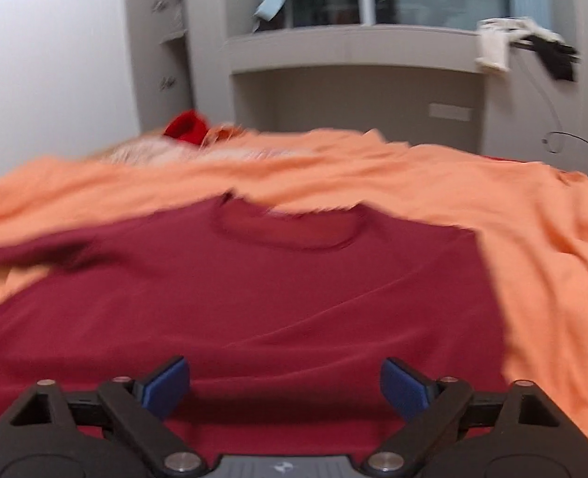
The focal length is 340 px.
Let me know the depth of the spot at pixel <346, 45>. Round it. 1.5 meters from the camera.
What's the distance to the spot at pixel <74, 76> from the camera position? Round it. I'd estimate 1.5 meters.
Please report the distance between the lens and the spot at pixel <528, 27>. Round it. The spot at pixel <528, 27> sits about 1.2 meters away.
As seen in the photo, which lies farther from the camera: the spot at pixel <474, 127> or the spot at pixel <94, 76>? The spot at pixel <474, 127> sits farther back.
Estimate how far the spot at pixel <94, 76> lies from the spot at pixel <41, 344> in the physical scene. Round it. About 1.9 meters, straight-line.
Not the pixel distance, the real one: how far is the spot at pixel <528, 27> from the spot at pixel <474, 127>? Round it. Just about 0.8 meters.
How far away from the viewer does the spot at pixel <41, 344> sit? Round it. It's roughly 0.2 meters from the lens.
